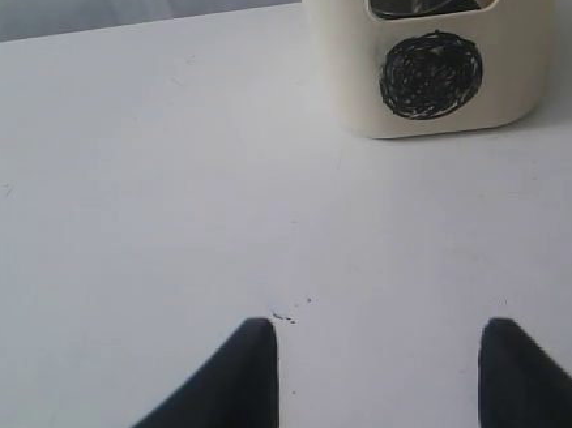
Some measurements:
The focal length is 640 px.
### Estimate the distance from the fingertips to the circle bin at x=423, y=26.
(A) 298 mm (B) 422 mm
A

